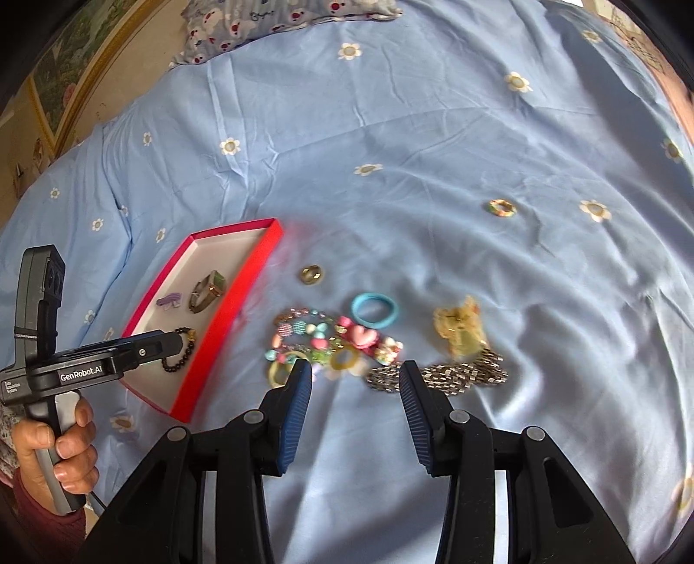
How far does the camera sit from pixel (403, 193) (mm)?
311 mm
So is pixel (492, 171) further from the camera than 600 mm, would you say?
nope
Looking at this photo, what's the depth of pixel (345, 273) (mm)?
265 mm
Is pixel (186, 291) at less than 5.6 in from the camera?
nope
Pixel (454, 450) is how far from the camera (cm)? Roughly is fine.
7 cm
